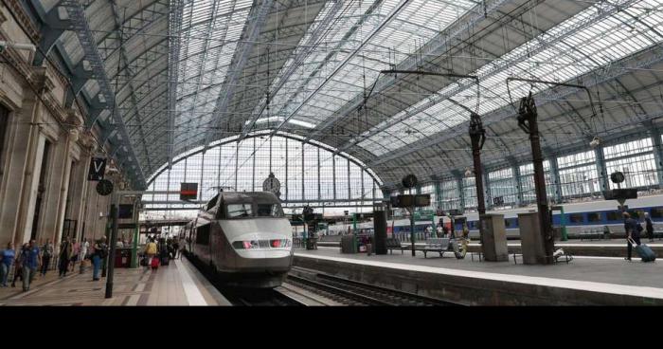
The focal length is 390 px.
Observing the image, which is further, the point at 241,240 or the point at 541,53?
the point at 541,53

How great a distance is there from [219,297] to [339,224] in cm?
6398

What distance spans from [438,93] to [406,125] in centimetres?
1561

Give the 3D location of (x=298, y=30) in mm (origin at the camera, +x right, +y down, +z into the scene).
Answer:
(-2780, -12208, 33000)

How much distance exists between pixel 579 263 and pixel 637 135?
3465cm

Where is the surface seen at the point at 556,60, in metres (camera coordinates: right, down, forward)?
(18.67, -9.47, 32.19)

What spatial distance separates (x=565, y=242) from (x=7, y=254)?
26.2m

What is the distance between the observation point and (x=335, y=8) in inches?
862

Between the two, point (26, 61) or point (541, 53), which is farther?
point (541, 53)

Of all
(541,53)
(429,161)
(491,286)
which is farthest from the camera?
(429,161)

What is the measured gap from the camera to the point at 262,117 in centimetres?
5641

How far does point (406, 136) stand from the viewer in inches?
2212

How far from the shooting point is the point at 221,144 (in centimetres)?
6131

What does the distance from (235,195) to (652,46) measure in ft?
104

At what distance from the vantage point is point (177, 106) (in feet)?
129

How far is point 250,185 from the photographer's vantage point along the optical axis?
61781 millimetres

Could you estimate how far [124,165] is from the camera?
148 ft

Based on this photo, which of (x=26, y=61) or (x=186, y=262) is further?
(x=186, y=262)

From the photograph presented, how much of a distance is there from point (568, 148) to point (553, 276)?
4181 centimetres

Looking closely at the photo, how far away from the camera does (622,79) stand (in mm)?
34531

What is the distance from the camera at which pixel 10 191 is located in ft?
49.6

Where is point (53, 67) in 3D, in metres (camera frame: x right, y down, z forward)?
(-12.65, -4.85, 17.66)

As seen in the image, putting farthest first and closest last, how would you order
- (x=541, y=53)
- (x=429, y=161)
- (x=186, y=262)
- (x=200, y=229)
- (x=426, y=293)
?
(x=429, y=161) → (x=541, y=53) → (x=186, y=262) → (x=200, y=229) → (x=426, y=293)
